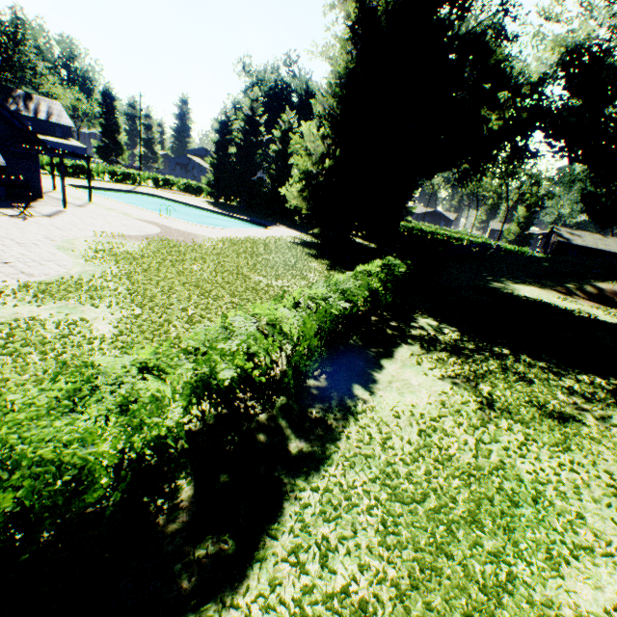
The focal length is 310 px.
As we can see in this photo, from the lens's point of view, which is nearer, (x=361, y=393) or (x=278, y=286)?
(x=361, y=393)

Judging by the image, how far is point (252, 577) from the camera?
10.1 feet

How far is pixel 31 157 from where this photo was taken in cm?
1927

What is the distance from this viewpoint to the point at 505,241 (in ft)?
250

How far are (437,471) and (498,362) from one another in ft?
16.8

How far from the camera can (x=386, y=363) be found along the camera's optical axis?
8094mm

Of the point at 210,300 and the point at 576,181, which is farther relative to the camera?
the point at 576,181

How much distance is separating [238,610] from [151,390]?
2.16 metres

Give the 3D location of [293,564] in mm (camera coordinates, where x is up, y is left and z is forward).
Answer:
(-2679, 156, 3229)

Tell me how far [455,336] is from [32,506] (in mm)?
11238

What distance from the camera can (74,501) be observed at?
2381mm

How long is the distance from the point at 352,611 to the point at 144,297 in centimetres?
886

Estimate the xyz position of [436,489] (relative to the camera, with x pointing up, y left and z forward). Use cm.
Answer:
(-253, -179, 432)

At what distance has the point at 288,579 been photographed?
3088 millimetres

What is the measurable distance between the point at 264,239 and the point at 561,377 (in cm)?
1905

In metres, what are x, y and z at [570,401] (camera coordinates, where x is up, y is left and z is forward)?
(-2.14, -6.02, 7.09)

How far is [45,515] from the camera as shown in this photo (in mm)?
2107

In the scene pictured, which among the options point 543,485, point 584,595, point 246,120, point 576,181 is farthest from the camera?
point 576,181

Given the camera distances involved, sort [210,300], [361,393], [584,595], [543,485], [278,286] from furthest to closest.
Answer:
1. [278,286]
2. [210,300]
3. [361,393]
4. [543,485]
5. [584,595]

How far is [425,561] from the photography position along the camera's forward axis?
3.35 meters

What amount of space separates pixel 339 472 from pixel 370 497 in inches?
21.1

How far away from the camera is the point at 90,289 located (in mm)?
8977

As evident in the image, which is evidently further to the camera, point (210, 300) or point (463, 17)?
point (463, 17)
